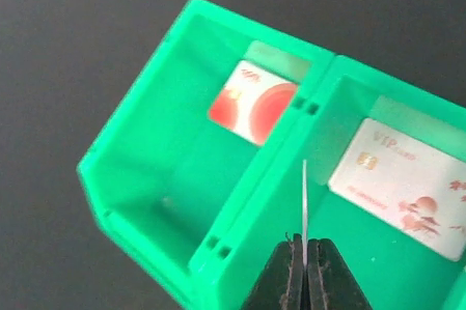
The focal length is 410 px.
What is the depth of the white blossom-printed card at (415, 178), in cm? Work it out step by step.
True span ≈ 5.5 cm
Edges: (391, 225), (432, 147)
Apparent span = sqrt((432 - 391)^2 + (225 - 147)^2) = 88 px
Distance = focal length * true span / apparent span = 410 * 5.5 / 88 = 25.6 cm
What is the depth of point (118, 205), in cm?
29.5
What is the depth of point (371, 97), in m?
0.233
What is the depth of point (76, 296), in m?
0.326
